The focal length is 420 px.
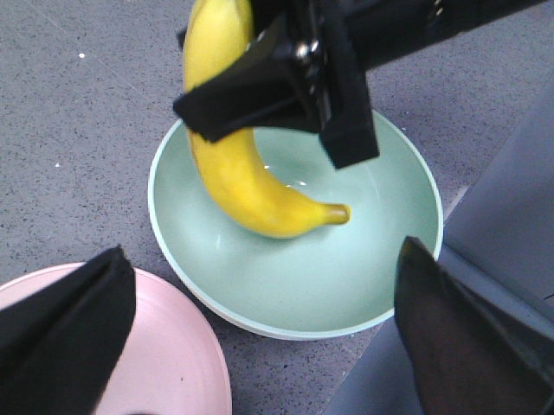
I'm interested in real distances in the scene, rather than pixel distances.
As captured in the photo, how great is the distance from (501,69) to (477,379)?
1.830ft

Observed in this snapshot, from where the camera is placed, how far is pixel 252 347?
0.312 m

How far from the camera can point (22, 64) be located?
0.433m

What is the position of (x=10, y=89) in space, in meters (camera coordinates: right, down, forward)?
(-0.258, -0.095, 0.413)

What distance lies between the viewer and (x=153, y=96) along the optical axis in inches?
17.14

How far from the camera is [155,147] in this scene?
40.0 centimetres

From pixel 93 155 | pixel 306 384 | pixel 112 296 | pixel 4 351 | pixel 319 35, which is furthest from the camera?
pixel 93 155

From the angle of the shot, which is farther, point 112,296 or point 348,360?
point 348,360

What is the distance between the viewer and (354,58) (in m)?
0.166

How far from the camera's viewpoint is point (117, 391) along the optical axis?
0.925ft

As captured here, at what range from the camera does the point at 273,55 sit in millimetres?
163

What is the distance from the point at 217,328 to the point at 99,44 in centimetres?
33.6

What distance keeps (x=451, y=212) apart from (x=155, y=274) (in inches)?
10.84

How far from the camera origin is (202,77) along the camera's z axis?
0.198m

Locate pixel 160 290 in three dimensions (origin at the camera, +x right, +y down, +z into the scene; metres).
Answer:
(-0.084, 0.073, 0.304)

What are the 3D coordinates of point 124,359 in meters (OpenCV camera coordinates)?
(-0.105, 0.117, 0.292)

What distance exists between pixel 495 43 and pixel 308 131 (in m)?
0.487

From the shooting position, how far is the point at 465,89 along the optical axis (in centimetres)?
51.2

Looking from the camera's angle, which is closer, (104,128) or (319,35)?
(319,35)

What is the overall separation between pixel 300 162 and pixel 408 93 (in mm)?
195

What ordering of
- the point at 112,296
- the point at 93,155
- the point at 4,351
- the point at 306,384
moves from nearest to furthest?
the point at 4,351, the point at 112,296, the point at 306,384, the point at 93,155

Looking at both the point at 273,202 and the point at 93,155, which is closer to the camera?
the point at 273,202

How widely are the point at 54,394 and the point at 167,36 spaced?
47.2 centimetres
